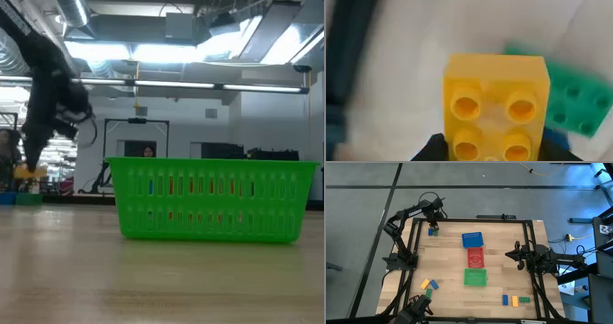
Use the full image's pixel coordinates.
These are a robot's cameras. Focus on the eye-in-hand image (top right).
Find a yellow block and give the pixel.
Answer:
(495, 140)

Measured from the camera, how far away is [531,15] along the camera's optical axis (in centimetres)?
16.3

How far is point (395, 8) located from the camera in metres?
0.171

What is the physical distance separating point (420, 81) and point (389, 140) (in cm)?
5.0

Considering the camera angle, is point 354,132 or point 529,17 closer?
point 529,17

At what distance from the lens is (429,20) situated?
171mm

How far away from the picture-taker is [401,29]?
17.5 cm

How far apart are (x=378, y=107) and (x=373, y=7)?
0.066 m

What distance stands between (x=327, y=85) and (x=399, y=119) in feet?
0.160

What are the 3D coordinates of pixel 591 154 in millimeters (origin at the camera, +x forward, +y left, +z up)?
(186, -78, -48)

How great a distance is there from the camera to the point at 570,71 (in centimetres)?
15.6

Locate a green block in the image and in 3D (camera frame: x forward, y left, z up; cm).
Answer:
(582, 100), at (15.5, -5.9, -1.0)

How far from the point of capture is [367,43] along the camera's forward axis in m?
0.174

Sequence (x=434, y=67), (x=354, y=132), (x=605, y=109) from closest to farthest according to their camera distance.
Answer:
(x=605, y=109) < (x=434, y=67) < (x=354, y=132)

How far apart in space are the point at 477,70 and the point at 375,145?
139 millimetres

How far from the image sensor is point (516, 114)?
8.9 centimetres

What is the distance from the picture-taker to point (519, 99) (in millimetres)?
86

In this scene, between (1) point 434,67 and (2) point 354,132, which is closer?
(1) point 434,67

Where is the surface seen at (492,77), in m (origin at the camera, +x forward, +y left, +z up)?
(0.088, -0.007, 0.001)
